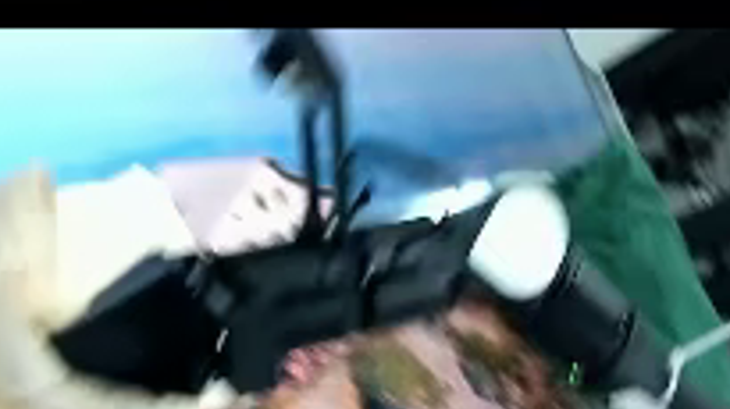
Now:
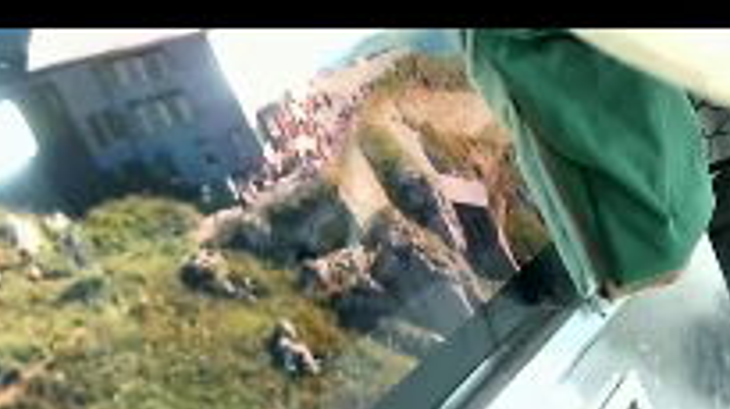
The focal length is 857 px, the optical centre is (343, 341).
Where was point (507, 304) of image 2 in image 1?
out of view
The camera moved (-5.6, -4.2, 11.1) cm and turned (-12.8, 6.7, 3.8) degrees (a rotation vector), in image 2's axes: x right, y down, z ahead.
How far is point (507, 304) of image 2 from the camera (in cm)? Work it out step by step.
In image 1: out of view, so can't triangulate
Depth by eye: about 81.0 cm
